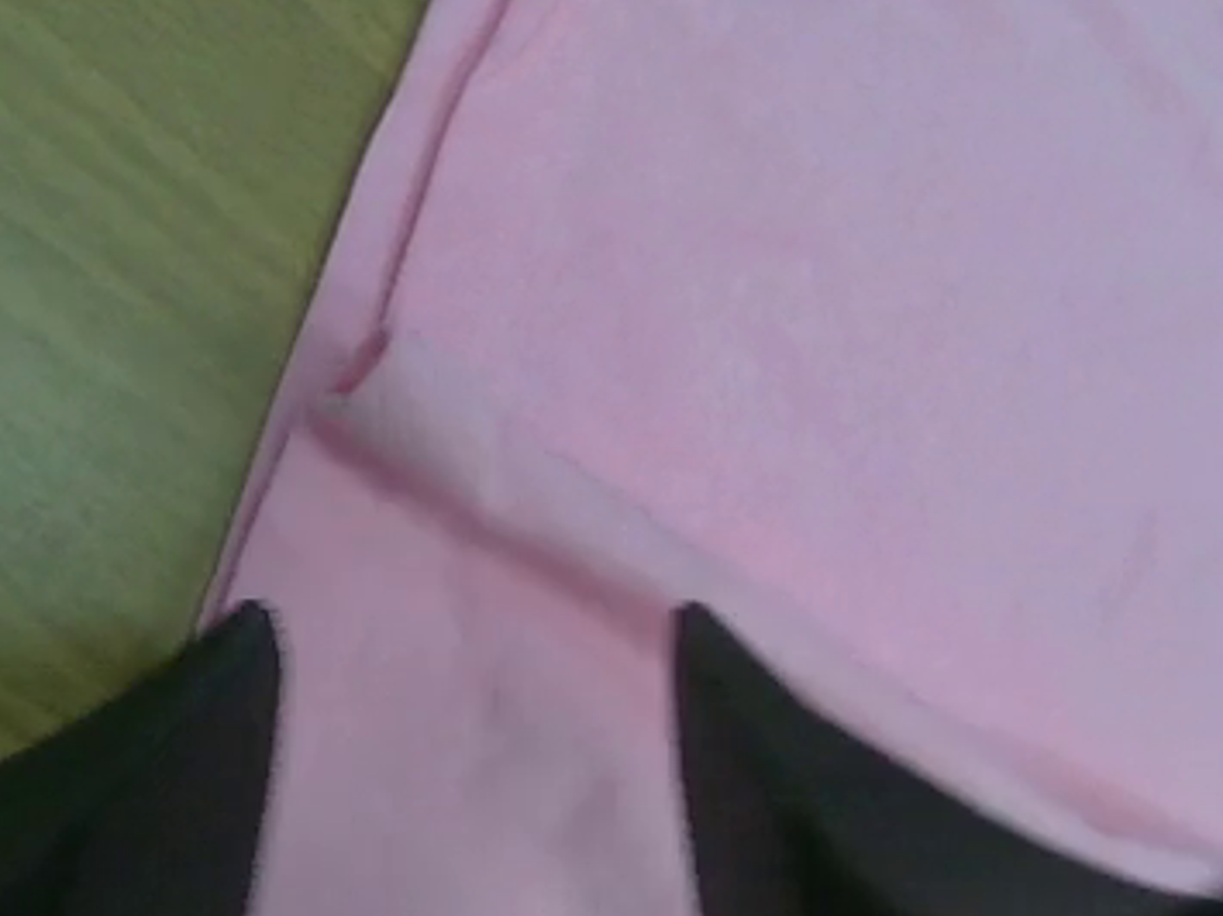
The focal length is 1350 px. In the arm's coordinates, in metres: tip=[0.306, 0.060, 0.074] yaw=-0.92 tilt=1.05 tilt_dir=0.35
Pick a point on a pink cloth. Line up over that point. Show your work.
Pink cloth: at (987, 204)
Where the gripper would land: (301, 625)
Error right in the image ≈ 0.142 m
Error up in the image ≈ 0.082 m
Image right, in the arm's axes = (cos(yaw), sin(yaw)) = (cos(-0.92), sin(-0.92)) = (0.606, -0.796)
Image up, in the arm's axes = (-sin(yaw), cos(yaw)) = (0.796, 0.606)
Move = error right * image right + error up * image up = 0.142 * (0.606, -0.796) + 0.082 * (0.796, 0.606) = (0.151, -0.063) m
Target = tip + move = (0.306, 0.060) + (0.151, -0.063) = (0.457, -0.003) m
Distance to move = sqrt(0.151^2 + (-0.063)^2) = 0.164 m
Lined up before the move (within 0.02 m)? 0.164 >= 0.02, so no
